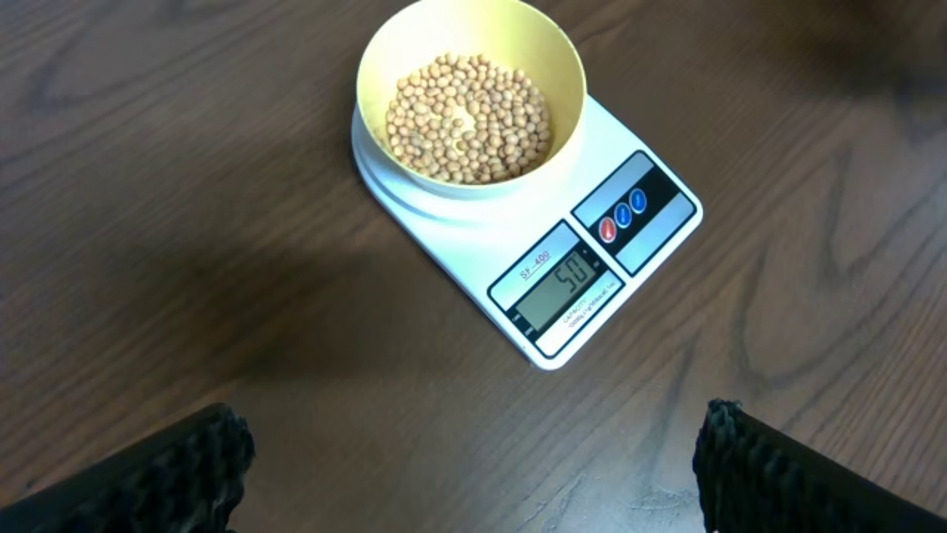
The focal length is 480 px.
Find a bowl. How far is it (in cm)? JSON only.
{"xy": [500, 28], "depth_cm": 28.8}
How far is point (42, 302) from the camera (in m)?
0.286
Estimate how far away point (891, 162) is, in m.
0.343
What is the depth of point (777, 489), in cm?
7.4
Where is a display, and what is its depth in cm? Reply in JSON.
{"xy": [567, 280], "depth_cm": 28.6}
